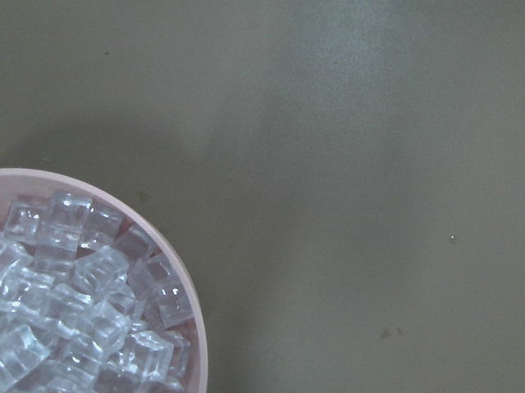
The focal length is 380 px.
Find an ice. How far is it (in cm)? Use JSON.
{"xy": [104, 219], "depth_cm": 23.8}
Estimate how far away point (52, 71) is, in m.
0.294
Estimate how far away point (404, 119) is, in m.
0.293
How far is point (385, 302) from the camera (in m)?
0.287
